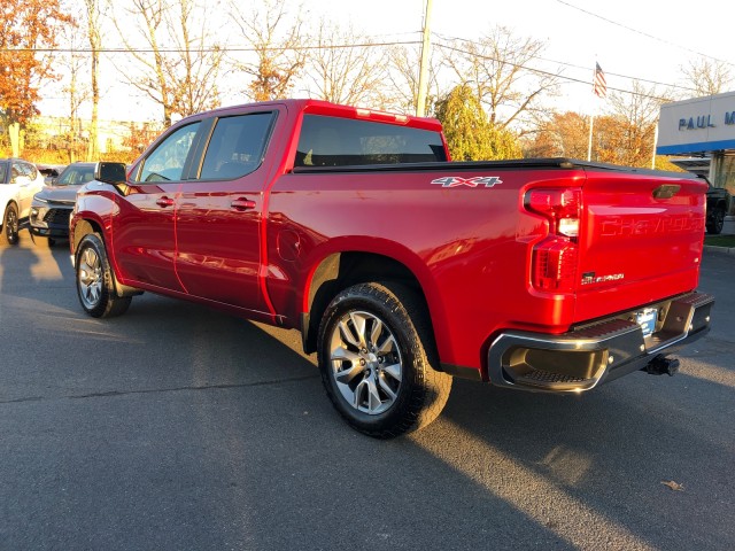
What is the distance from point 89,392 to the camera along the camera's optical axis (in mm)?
4352

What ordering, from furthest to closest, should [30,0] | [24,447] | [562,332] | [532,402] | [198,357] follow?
1. [30,0]
2. [198,357]
3. [532,402]
4. [24,447]
5. [562,332]

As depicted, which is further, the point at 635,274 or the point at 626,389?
the point at 626,389

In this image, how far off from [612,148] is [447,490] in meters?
47.2

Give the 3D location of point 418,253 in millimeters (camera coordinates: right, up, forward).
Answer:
(267, 117, 3283)

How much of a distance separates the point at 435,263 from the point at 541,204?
647 mm

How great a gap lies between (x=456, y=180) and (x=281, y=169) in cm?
153

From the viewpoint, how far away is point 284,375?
4820 mm

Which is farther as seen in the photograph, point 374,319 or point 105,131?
point 105,131

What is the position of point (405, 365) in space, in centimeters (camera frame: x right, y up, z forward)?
(21, -49, 342)

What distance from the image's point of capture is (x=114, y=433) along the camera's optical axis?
367 centimetres

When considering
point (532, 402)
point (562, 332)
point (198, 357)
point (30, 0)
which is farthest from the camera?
point (30, 0)

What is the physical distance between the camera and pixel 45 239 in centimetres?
1409

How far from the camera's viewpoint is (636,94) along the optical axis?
41.5 meters

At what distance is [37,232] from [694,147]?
22.2 metres

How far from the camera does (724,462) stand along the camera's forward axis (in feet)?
11.4

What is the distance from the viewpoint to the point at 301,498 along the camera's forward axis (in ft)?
9.80

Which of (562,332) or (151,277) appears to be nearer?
(562,332)

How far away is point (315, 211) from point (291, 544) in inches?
76.6

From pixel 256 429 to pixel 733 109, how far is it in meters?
23.4

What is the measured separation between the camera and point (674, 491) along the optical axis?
313 centimetres

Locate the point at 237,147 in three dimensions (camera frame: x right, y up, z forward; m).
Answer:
(-0.98, 0.96, 4.73)

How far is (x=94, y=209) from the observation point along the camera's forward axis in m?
6.21
